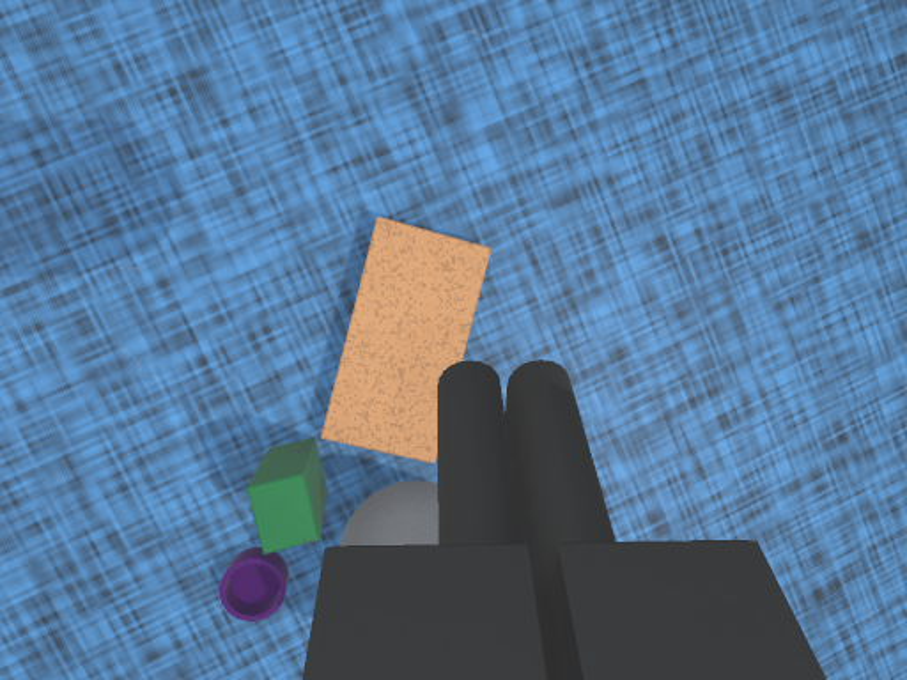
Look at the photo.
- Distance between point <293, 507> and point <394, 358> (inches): 3.6
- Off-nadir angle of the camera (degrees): 9
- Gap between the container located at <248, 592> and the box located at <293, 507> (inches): 1.0
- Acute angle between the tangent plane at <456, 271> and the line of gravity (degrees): 90
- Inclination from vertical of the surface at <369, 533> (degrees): 0
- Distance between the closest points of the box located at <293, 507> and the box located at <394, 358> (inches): 0.2
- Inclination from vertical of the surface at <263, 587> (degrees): 90
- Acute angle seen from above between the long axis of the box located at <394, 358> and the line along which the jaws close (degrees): 75
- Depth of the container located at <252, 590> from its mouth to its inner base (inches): 0.5
